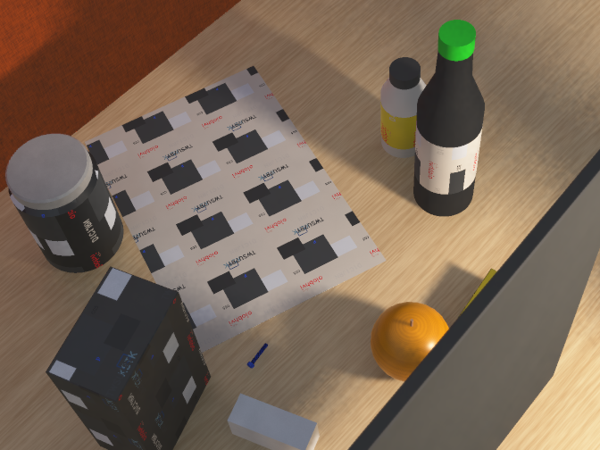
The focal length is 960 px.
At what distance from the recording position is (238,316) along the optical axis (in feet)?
3.036

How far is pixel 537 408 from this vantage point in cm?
85.5

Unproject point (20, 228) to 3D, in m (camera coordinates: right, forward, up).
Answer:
(-0.294, 1.000, -0.003)

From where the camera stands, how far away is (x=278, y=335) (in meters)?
0.912

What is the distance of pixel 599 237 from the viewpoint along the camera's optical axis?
57.8 centimetres

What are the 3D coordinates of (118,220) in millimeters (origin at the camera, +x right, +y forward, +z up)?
(-183, 961, 5)

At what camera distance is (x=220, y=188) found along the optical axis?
100.7 centimetres

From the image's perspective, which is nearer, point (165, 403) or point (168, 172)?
point (165, 403)

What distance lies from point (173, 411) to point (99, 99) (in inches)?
27.31

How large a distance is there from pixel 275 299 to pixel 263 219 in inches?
3.71

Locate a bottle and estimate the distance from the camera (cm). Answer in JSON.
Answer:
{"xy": [449, 126], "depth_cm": 84.9}

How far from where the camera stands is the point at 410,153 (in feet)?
3.297

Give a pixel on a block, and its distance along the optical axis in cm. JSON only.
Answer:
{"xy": [271, 426], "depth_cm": 82.9}

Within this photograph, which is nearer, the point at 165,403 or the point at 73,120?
the point at 165,403

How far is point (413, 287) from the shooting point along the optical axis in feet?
3.046

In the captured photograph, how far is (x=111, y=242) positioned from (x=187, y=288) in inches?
3.51

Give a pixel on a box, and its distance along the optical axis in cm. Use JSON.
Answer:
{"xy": [131, 364], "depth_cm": 72.2}

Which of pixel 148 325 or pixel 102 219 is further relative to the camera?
pixel 102 219

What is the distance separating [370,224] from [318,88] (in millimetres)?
188

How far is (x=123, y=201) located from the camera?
100.8 cm
